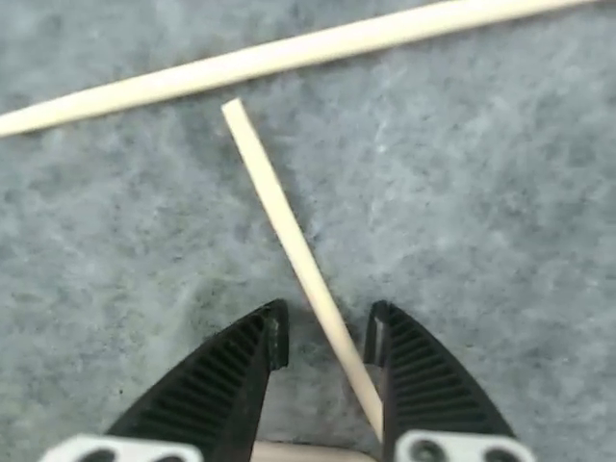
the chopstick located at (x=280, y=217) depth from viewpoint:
0.110 m
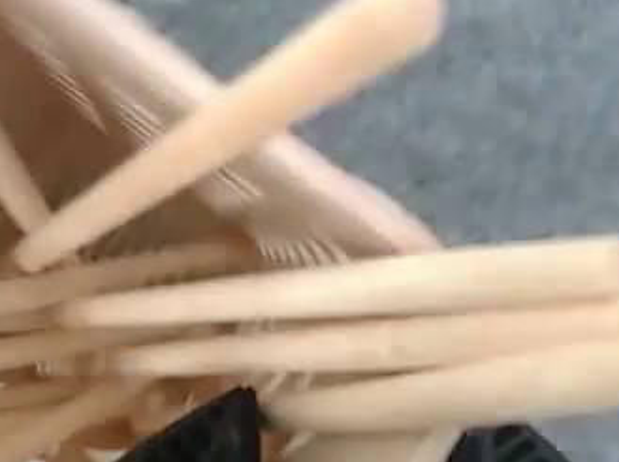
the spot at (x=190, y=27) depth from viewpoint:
0.250 m
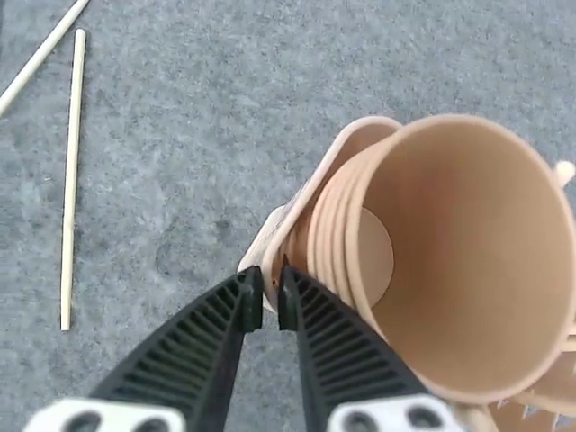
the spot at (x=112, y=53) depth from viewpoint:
0.273 m
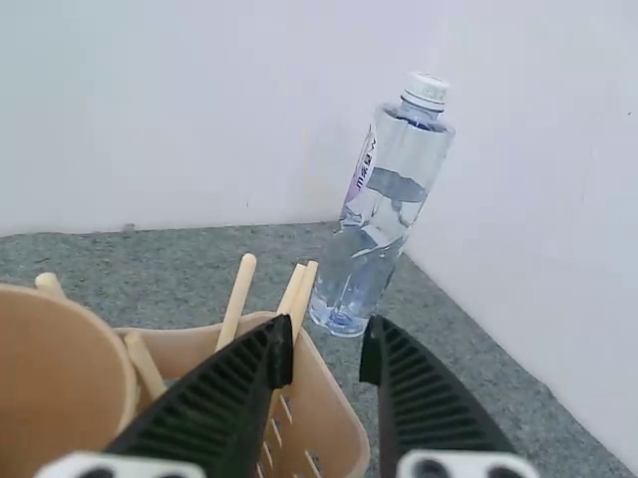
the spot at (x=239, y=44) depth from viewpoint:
0.420 m
